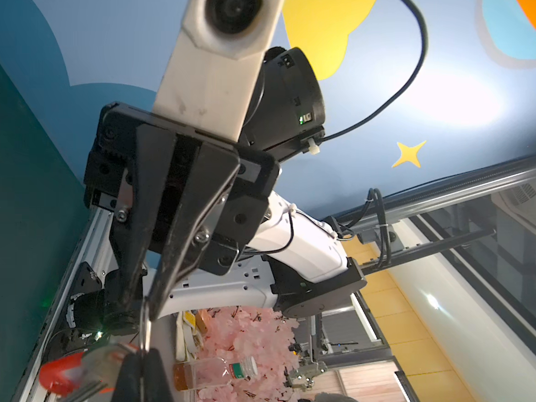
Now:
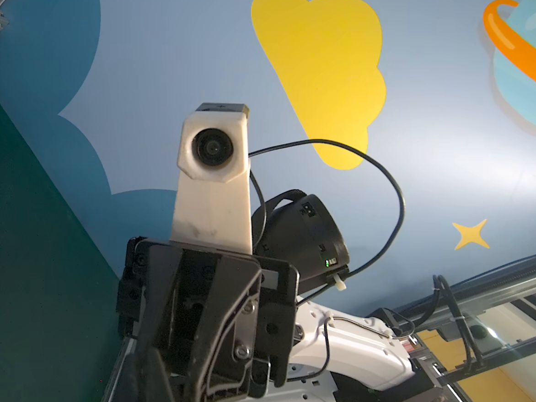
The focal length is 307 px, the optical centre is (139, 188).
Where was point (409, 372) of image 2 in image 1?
[343, 267]
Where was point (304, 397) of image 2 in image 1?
[245, 288]
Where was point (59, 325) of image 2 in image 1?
[13, 219]
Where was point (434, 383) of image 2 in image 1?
[361, 277]
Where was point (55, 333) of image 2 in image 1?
[9, 226]
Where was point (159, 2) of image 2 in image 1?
out of view
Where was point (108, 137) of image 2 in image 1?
[68, 15]
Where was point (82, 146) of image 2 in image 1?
[36, 23]
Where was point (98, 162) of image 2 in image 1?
[55, 46]
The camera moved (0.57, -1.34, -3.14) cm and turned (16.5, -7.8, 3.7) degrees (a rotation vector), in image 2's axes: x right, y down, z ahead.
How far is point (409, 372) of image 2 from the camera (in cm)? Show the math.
Match in image 1: (343, 267)
Lens distortion: small, but non-square pixels can throw off triangulation
Depth by eye ~ 32.9 cm
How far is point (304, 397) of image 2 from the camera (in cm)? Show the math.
Match in image 1: (245, 288)
Lens distortion: small, but non-square pixels can throw off triangulation
Depth by eye ~ 39.3 cm
